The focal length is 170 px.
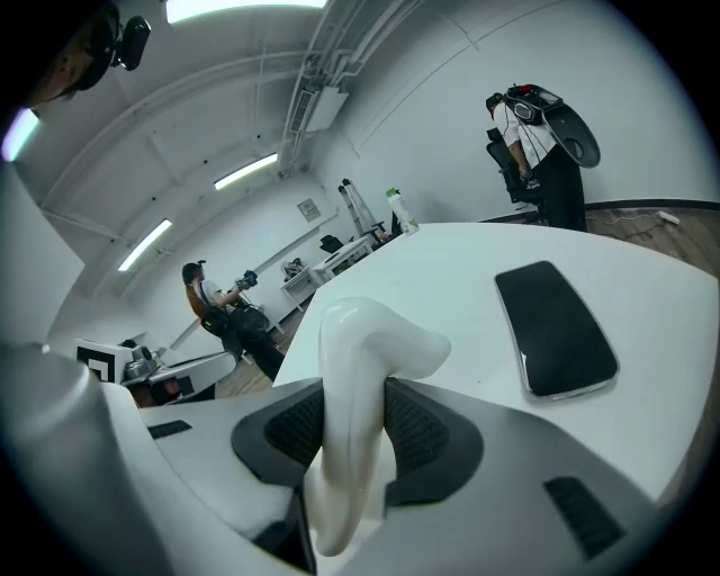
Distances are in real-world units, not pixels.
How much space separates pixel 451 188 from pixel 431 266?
8.548 feet

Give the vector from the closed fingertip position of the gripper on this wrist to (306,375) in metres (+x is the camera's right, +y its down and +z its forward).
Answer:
(-0.092, 0.104, 0.185)

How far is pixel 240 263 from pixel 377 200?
343.8 centimetres

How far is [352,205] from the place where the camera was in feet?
12.298

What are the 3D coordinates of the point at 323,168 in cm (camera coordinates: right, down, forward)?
(-93.0, -317.1, 373.4)

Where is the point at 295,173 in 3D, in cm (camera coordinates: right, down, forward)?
(-177.3, -325.1, 395.1)

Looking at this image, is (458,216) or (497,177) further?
(458,216)

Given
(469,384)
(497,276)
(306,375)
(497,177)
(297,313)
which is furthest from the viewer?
(297,313)

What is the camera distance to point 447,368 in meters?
0.164

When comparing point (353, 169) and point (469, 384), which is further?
point (353, 169)

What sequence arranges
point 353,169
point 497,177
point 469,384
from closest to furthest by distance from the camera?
point 469,384 < point 497,177 < point 353,169

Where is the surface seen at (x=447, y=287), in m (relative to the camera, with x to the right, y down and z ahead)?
(0.155, -0.007, 0.281)

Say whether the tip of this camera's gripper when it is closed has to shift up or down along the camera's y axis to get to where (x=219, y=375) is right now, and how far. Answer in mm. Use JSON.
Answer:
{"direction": "down", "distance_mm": 50}

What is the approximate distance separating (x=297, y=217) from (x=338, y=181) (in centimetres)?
139.1

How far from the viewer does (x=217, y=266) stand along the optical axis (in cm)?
321.7

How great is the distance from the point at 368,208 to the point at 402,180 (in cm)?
120.1

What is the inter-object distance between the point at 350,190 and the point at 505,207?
10.030ft

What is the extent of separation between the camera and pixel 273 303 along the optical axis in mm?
3911

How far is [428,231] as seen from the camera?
1.930 feet

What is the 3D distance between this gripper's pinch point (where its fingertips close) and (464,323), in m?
0.171

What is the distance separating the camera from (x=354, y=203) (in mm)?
3611

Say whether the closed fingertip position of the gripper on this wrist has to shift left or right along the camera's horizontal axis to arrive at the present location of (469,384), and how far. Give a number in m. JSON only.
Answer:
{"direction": "right", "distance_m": 0.113}

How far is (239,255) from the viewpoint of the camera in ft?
11.318

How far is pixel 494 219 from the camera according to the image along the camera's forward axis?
195.8 cm

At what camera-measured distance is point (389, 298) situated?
361mm

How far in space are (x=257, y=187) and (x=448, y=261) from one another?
4.757 metres
